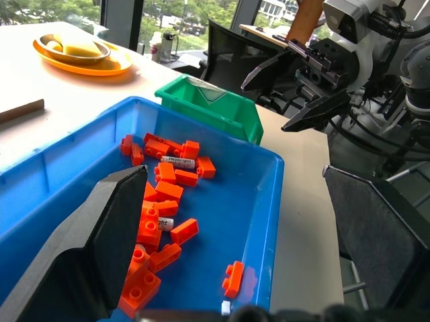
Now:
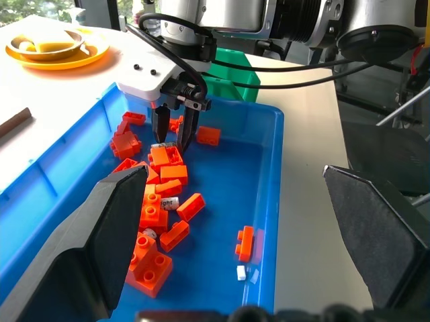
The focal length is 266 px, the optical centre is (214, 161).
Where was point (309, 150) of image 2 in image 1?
[300, 201]
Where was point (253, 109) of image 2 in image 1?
[257, 151]
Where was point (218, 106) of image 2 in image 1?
[224, 142]
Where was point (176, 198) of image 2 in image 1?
[171, 220]
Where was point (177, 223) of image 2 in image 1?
[169, 245]
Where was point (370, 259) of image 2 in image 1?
on the gripper
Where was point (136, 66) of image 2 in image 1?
moved
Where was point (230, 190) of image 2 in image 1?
[223, 223]
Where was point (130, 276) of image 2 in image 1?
hidden
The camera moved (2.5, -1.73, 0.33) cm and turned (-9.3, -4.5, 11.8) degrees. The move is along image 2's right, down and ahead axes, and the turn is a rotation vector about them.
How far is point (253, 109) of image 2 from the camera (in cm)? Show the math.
Same point in image 1: (257, 151)
Lens distortion: small
Without the rotation = (257, 151) rotated by (9.3, 4.5, -11.8) degrees = (272, 96)
Parallax in x = 272 - 253 = 19 px
Pixels from centre = 272 - 214 = 58 px
Depth = (focal length × move right - pixels from centre × move ahead) / parallax = (266 × 2.5 - 58 × 0.33) / 19 = (665 - 19.14) / 19 = 645.86 / 19 = 34.0 cm
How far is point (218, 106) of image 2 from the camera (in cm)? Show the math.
Same point in image 1: (224, 142)
Lens distortion: small
Without the rotation = (224, 142) rotated by (9.3, 4.5, -11.8) degrees = (237, 94)
Parallax in x = 237 - 218 = 19 px
Pixels from centre = 237 - 214 = 23 px
Depth = (focal length × move right - pixels from centre × move ahead) / parallax = (266 × 2.5 - 23 × 0.33) / 19 = (665 - 7.59) / 19 = 657.41 / 19 = 34.6 cm
